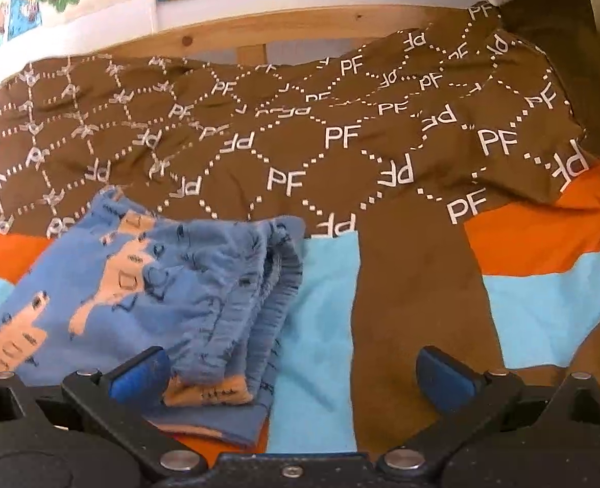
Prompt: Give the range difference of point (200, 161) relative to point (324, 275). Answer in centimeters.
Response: 11.9cm

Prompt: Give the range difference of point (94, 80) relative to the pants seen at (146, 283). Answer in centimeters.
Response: 28.8cm

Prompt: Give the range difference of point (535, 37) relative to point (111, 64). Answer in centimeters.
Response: -19.9cm

